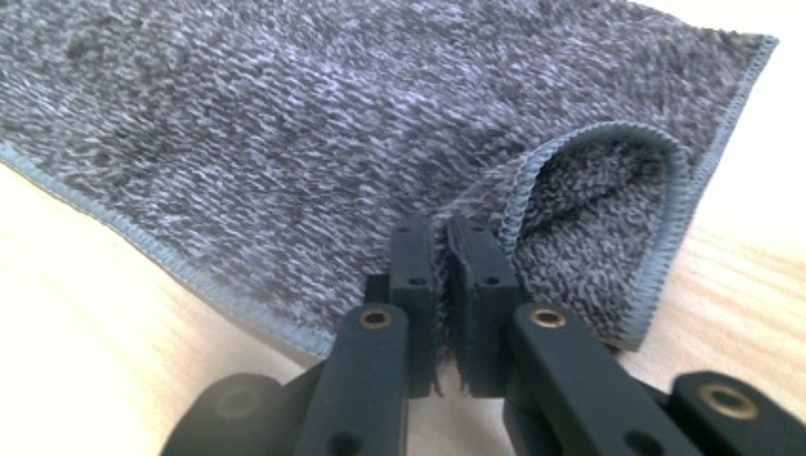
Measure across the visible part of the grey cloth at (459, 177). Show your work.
Actual size ≈ 20.9 cm
Opposite edges: (29, 177), (708, 177)
Size in the image = 708 - 29 = 679 px
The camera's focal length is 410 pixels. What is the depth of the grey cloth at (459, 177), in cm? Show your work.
Depth = focal length * actual size / size in the image = 410 * 20.9 / 679 = 12.6 cm
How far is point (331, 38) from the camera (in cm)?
16.5
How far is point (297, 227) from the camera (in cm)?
10.4
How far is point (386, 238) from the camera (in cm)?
10.1
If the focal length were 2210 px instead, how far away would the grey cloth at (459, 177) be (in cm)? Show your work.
Depth = focal length * actual size / size in the image = 2210 * 20.9 / 679 = 68.0 cm
